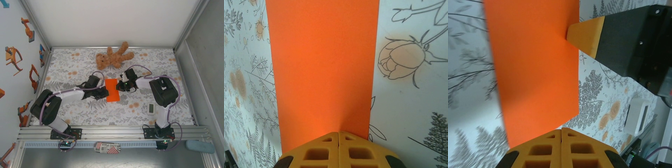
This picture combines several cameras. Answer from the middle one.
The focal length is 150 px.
Q: Q: Based on the wrist camera image, which vertical direction must the end effector shift to point directly at the paper at <323, 59>?
A: In this camera frame, the fingers aim at the paper at <323, 59> once they move up.
Q: Which side of the fingers is the paper at <323, 59> on, and how far over, in cm?
A: For the fingers to line up with the paper at <323, 59>, the hand should shift 1.0 centimetres left.
Q: If the end effector travels 3 centimetres straight along where it's pointed, does it stop short of the paper at <323, 59>? Reply YES or NO.
A: NO.
